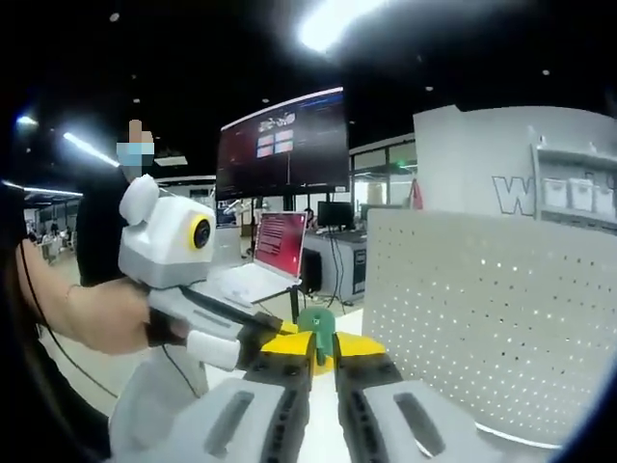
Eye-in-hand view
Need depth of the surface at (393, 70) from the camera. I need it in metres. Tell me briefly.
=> In this image, the depth of the surface at (393, 70) is roughly 1.654 m.
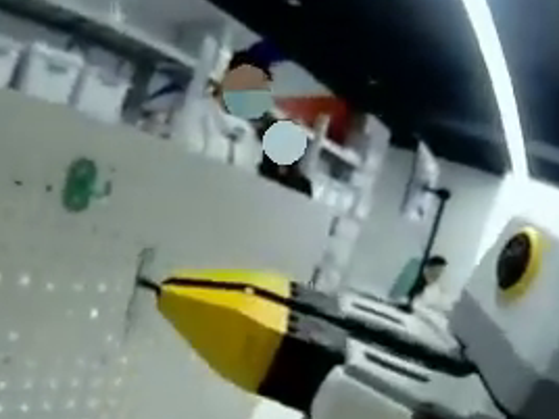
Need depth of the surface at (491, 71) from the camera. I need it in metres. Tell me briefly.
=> In this image, the depth of the surface at (491, 71) is roughly 2.918 m.
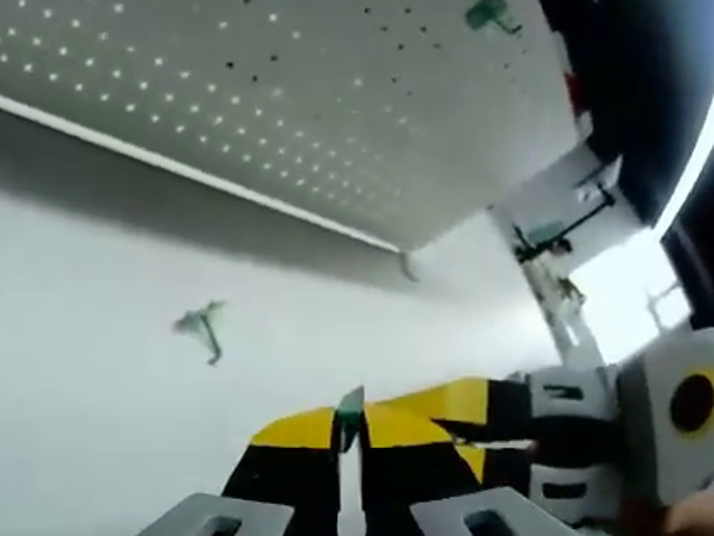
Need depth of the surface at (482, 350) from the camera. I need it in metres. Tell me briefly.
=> In this image, the depth of the surface at (482, 350) is roughly 0.743 m.
